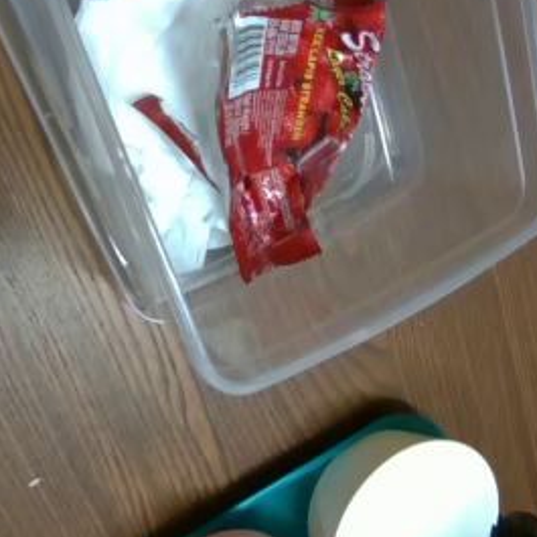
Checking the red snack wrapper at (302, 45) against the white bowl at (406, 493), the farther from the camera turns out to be the white bowl.
